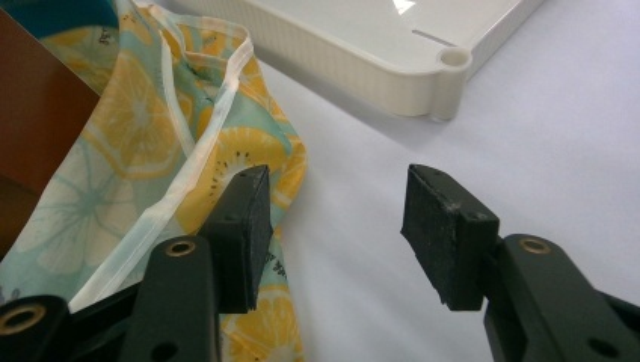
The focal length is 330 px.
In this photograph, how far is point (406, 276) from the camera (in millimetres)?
143

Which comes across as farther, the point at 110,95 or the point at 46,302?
the point at 110,95

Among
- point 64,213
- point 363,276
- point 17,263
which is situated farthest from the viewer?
point 363,276

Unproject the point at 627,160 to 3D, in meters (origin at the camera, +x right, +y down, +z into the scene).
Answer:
(0.146, -0.009, 0.154)

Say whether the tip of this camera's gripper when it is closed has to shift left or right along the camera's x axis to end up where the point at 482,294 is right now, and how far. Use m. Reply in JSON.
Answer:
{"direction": "right", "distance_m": 0.029}

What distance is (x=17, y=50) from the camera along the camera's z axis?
100 mm

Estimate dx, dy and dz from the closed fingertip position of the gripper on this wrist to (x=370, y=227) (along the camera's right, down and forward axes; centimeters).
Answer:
(1.6, 1.6, 4.7)

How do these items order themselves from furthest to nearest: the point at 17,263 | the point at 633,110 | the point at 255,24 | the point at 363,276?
the point at 255,24 → the point at 633,110 → the point at 363,276 → the point at 17,263

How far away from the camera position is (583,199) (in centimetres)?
14.8

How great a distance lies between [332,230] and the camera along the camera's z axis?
16.3cm

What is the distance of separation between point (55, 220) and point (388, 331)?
0.123m

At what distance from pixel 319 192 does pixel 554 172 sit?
0.116m

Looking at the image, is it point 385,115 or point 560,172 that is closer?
point 560,172

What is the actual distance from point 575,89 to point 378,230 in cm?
13.9

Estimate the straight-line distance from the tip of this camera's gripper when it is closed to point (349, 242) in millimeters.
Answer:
51

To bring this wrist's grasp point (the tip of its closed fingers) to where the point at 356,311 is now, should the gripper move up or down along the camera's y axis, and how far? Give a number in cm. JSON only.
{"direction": "down", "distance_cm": 5.0}

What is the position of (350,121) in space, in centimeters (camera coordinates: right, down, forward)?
(1.9, -3.6, 19.9)

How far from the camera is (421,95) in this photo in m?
0.173

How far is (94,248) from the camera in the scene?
105 mm

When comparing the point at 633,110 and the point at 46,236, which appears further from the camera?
the point at 633,110

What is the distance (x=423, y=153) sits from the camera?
177 mm

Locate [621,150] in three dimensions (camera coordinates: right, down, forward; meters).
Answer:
(0.146, -0.015, 0.158)

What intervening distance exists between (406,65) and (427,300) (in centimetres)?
14.5

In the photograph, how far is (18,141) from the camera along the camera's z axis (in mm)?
97

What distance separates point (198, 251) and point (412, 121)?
155mm

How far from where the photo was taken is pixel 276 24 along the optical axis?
217mm

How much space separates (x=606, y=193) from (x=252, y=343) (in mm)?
166
